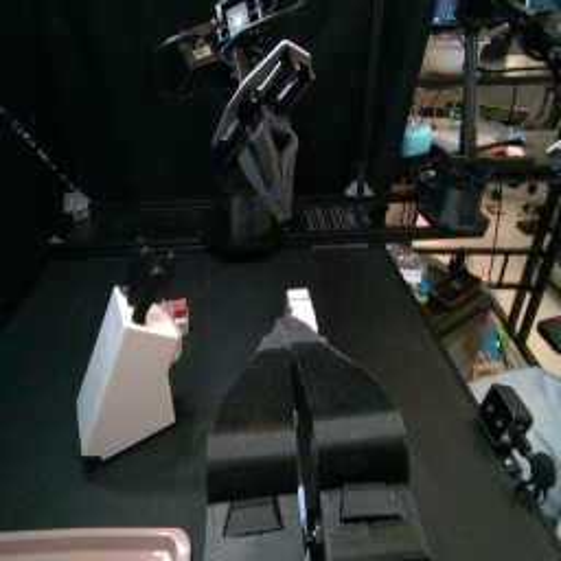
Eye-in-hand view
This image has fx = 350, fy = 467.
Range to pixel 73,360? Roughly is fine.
Roughly 20 inches
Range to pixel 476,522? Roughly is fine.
Roughly 14 inches
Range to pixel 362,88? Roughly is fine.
Roughly 34 inches
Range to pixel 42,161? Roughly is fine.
Roughly 29 inches
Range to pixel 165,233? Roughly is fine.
Roughly 31 inches
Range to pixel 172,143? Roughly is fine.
Roughly 35 inches
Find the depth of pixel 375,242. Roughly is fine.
Roughly 30 inches
